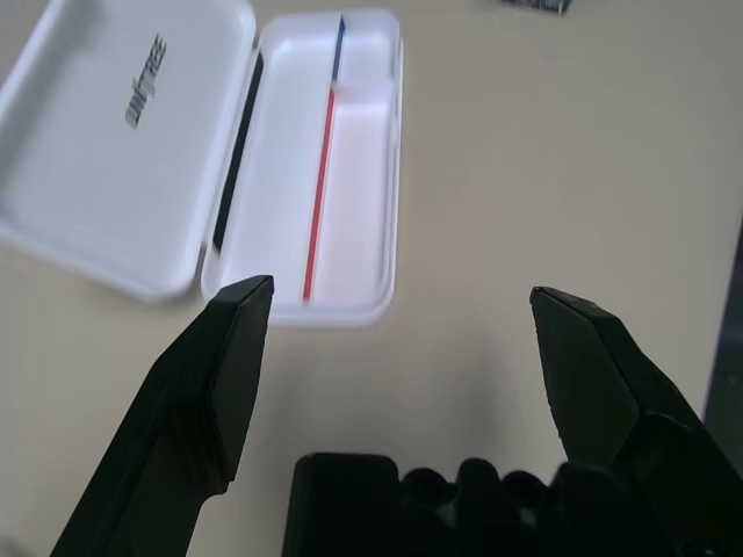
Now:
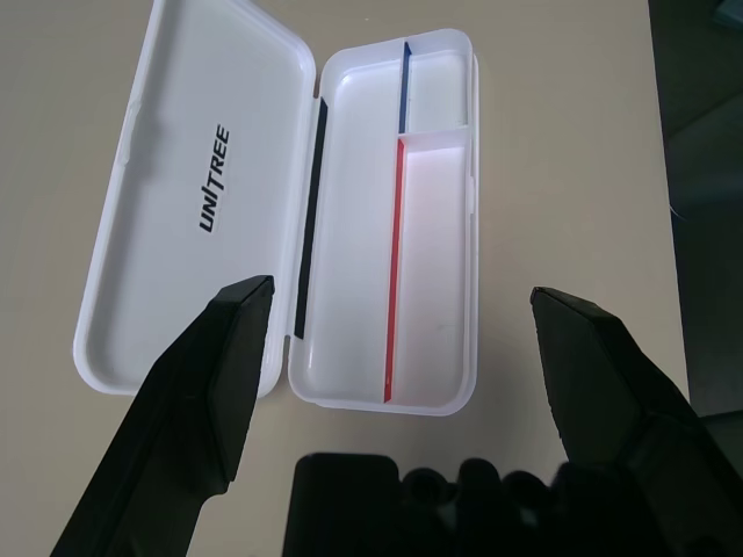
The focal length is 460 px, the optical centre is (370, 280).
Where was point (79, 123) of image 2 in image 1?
out of view
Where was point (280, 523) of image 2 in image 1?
hidden
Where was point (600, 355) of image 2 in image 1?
on the gripper
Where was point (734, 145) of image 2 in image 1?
out of view
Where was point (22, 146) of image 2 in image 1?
out of view
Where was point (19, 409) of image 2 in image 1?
out of view
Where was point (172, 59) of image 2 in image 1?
out of view
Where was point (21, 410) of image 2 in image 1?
out of view
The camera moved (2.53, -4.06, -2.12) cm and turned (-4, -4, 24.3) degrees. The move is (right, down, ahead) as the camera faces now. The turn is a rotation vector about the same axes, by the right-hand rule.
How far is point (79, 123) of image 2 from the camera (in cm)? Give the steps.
Match in image 1: out of view, so can't triangulate
Depth by eye ≈ 34.9 cm
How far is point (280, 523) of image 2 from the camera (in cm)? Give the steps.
Match in image 1: hidden, so can't triangulate
Depth by eye ≈ 21.2 cm
